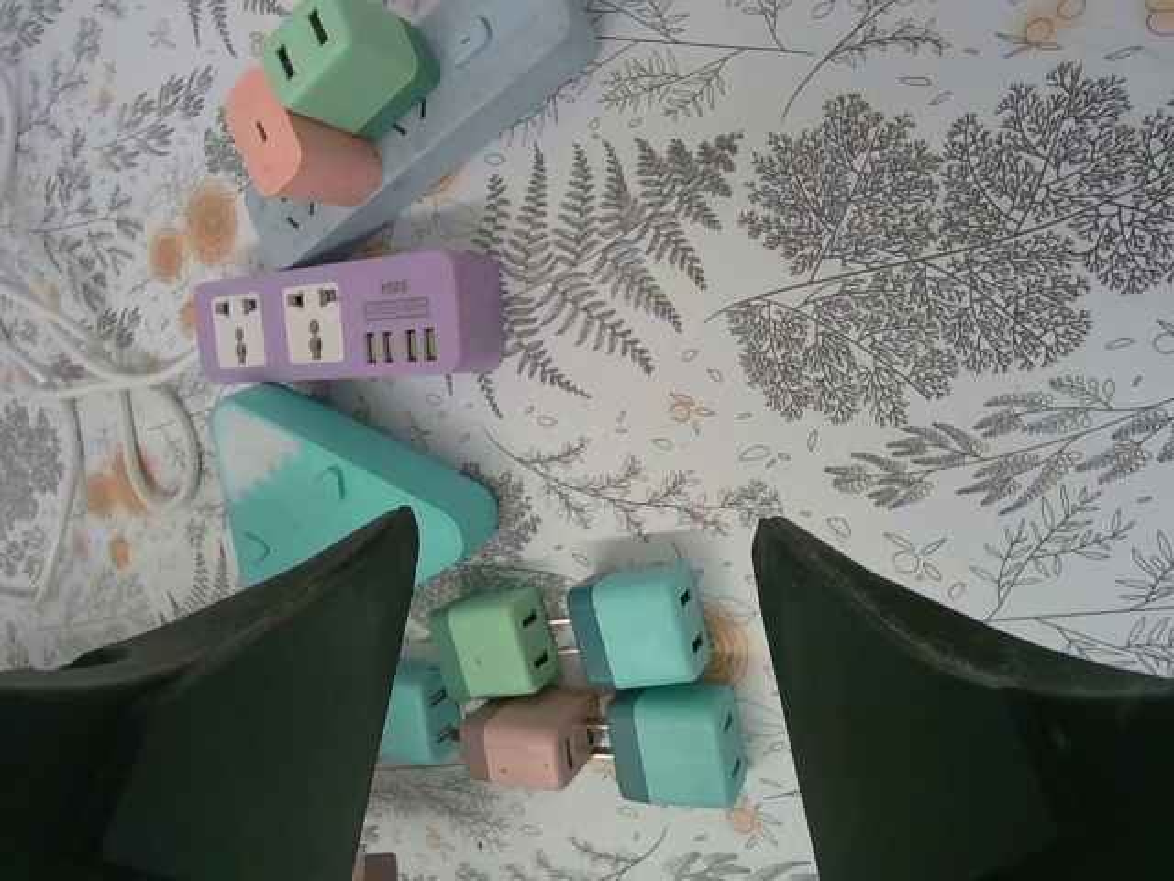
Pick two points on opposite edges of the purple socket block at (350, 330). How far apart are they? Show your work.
Real span ≈ 4.7 cm
Edges: (346, 263), (353, 377)
Span in the image = √((353 − 346)² + (377 − 263)²) = 114 px
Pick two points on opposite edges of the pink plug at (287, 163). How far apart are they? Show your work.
Real span ≈ 3.2 cm
Edges: (267, 195), (315, 121)
Span in the image = √((315 − 267)² + (195 − 121)²) = 88 px
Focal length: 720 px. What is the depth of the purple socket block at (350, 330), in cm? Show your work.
Distance = focal length × real span / span in the image = 720 × 4.7 / 114 = 29.7 cm
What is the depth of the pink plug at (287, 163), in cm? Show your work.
Distance = focal length × real span / span in the image = 720 × 3.2 / 88 = 26.2 cm
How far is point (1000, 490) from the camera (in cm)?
22.9
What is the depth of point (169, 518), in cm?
43.3
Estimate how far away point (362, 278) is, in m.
0.298
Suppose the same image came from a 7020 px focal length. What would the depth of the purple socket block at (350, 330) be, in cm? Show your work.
Distance = focal length × real span / span in the image = 7020 × 4.7 / 114 = 289.4 cm
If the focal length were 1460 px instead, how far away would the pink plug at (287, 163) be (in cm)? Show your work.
Distance = focal length × real span / span in the image = 1460 × 3.2 / 88 = 53.1 cm
